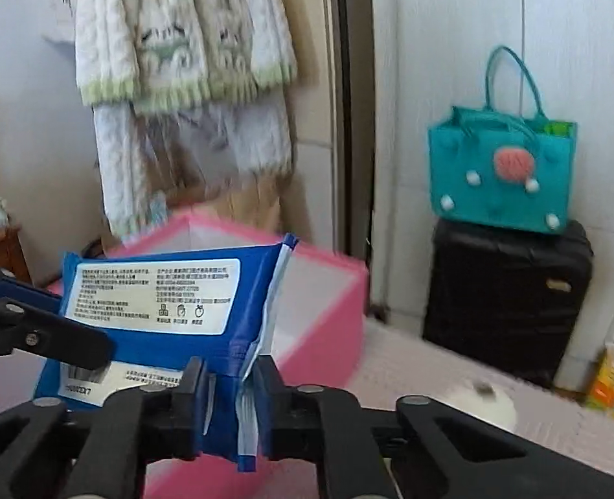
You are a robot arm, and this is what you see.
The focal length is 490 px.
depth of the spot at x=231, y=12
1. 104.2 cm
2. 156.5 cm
1
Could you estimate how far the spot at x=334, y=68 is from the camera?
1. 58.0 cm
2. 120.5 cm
2
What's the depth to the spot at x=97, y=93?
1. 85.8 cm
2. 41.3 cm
1
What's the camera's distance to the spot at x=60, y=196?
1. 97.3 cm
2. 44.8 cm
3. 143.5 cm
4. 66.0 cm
3
